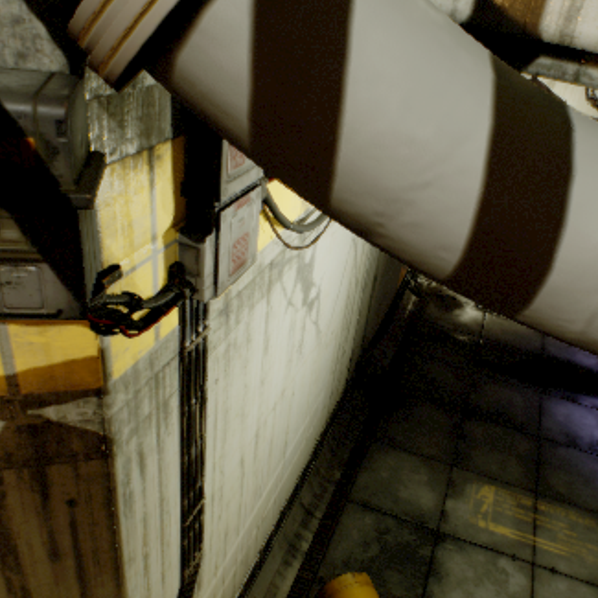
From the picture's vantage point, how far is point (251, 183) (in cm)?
347

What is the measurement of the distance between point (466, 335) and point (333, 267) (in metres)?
7.87

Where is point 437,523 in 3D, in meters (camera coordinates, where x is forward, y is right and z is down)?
(8.96, 2.21, 3.55)

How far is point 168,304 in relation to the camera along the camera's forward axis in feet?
10.6

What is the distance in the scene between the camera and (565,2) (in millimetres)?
1488

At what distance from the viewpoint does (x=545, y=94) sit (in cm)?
123

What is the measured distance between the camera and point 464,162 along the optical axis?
1138mm

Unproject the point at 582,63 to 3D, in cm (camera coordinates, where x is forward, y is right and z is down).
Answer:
(162, 81, -67)

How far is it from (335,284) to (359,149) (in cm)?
606

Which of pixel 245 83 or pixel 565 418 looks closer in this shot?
pixel 245 83

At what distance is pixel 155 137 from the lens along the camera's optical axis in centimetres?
282

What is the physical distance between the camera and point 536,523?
9.08 m

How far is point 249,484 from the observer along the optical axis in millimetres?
5996

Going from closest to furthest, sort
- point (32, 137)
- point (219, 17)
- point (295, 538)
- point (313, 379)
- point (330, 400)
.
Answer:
point (219, 17), point (32, 137), point (313, 379), point (295, 538), point (330, 400)

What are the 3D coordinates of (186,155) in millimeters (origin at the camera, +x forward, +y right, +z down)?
(3090, -545, -718)

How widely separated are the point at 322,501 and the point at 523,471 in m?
3.74

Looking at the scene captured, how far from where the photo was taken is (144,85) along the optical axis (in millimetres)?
2622

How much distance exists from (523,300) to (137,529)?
327 cm

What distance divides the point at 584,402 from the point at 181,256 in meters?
11.3

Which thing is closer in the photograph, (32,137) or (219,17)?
(219,17)

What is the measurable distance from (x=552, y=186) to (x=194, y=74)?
2.39ft

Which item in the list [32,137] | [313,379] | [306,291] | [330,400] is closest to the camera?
[32,137]

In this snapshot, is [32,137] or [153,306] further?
[153,306]
